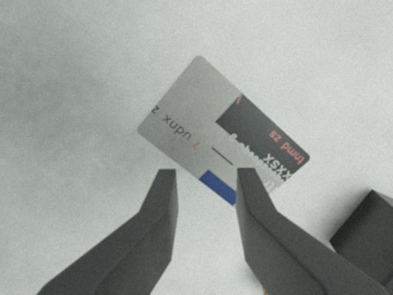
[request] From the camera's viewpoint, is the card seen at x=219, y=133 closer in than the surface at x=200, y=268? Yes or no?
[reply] Yes
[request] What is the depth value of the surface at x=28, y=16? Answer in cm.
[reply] 12.4 centimeters
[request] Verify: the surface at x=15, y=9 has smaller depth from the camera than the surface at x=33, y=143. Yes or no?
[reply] Yes
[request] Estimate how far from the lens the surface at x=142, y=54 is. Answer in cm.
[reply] 12.9 centimeters
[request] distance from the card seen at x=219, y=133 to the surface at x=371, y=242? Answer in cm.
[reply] 10.0 centimeters
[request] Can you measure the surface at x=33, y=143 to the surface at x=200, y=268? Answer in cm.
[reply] 13.5 centimeters
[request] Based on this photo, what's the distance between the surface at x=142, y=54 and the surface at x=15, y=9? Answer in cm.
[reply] 6.3 centimeters
